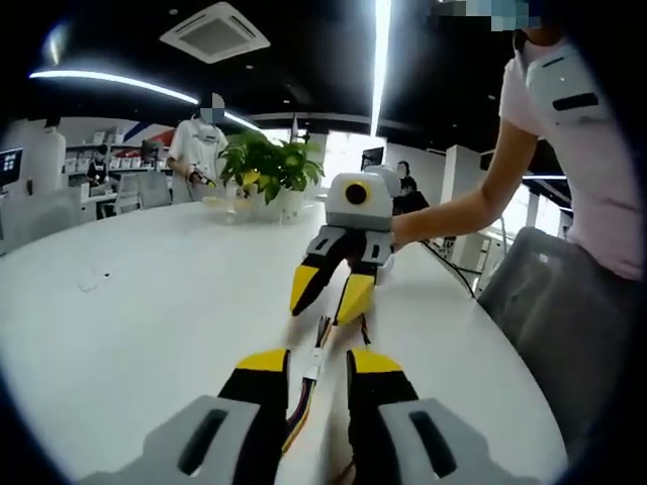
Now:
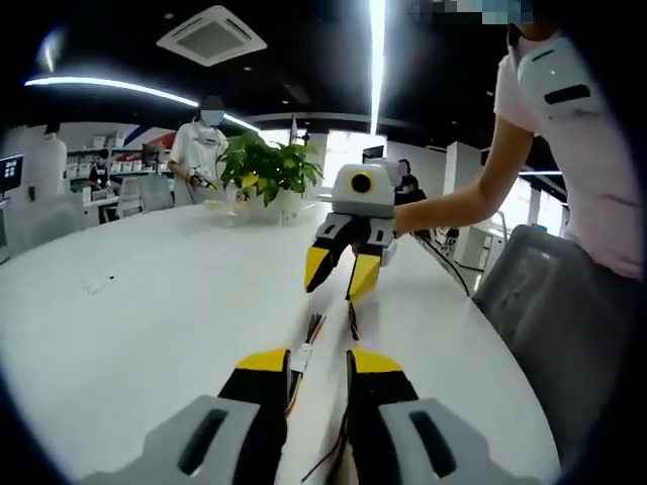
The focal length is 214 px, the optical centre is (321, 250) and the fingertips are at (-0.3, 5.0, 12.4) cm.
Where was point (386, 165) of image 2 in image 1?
[384, 173]
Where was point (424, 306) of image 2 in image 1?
[429, 309]
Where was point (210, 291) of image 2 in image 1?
[209, 291]
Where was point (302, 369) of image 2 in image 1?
[315, 375]
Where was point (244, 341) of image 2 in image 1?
[243, 339]
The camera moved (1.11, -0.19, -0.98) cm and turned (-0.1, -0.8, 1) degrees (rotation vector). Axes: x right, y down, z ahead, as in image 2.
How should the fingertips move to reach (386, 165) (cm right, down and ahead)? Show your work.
Match in image 1: (384, 173)
Lens distortion: too large to triangulate
Depth ≈ 25.0 cm
Right of the camera ≈ 8.3 cm
Down from the camera ≈ -11.0 cm
From the fingertips = (right, down, depth) − fingertips = (8.3, -11.0, 25.0) − (-0.3, 5.0, 12.4) = (8.6, -16.0, 12.6) cm
Between the fingers? no
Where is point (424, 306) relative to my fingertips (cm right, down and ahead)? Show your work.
Match in image 1: (429, 309)
Lens distortion: too large to triangulate
Depth ≈ 28.5 cm
Right of the camera ≈ 15.3 cm
Down from the camera ≈ 8.3 cm
From the fingertips = (right, down, depth) − fingertips = (15.3, 8.3, 28.5) − (-0.3, 5.0, 12.4) = (15.6, 3.3, 16.1) cm
Between the fingers? no
